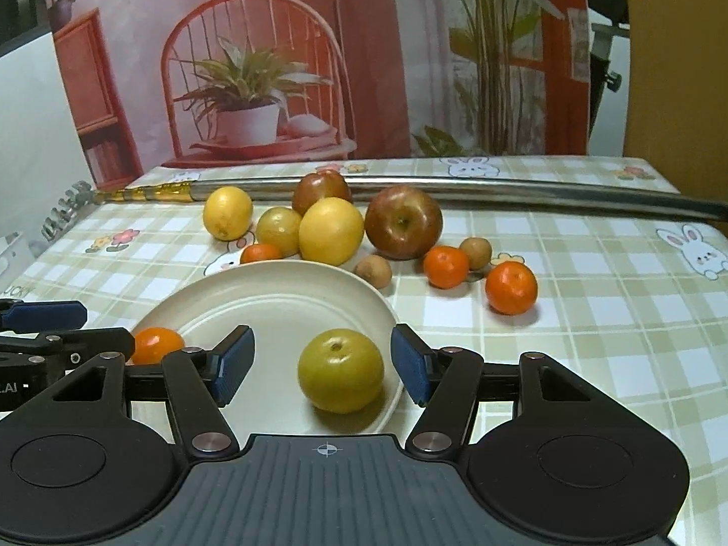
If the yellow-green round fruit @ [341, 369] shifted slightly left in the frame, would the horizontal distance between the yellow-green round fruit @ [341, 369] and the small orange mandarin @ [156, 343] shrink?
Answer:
yes
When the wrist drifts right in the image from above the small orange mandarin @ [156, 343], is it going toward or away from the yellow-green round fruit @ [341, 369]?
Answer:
toward
